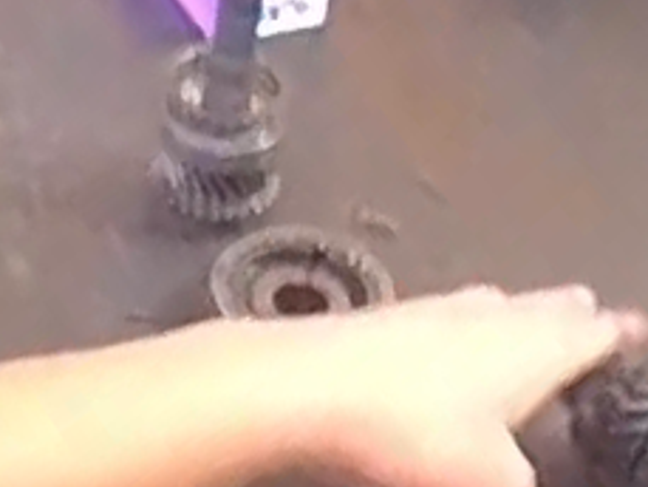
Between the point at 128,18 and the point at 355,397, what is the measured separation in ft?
1.199

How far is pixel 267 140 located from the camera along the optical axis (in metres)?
0.629

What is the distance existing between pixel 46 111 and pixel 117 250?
94 mm

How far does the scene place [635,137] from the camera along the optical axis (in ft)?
2.515

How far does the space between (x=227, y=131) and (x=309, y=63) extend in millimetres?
144

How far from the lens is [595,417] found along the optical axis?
1.796 ft

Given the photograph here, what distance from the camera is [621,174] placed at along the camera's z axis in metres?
0.741

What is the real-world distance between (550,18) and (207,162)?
0.898 ft

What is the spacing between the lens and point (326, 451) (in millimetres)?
455

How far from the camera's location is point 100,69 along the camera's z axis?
734 millimetres

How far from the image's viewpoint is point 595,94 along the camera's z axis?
79.1 centimetres

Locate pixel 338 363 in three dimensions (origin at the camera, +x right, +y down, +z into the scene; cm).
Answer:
(0.4, 3.5, 46.7)

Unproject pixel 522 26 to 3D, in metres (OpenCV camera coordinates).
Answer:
(0.102, -0.113, 0.833)

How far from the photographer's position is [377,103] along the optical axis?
749mm

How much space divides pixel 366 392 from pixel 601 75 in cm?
38.6

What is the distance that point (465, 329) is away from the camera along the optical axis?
0.506 meters

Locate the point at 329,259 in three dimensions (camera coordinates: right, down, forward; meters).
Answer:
(0.002, 0.006, 0.632)
